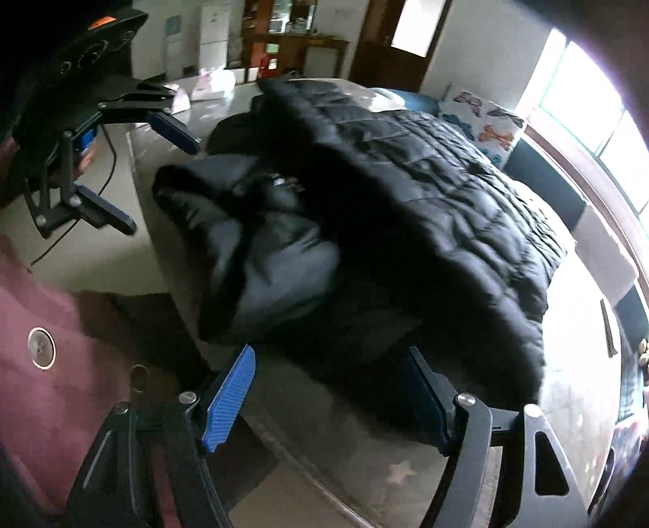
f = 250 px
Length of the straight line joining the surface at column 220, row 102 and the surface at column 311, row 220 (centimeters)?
~52.3 cm

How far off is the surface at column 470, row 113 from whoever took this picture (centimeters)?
~118.9 cm

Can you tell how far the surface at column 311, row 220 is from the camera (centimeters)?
~15.7 cm

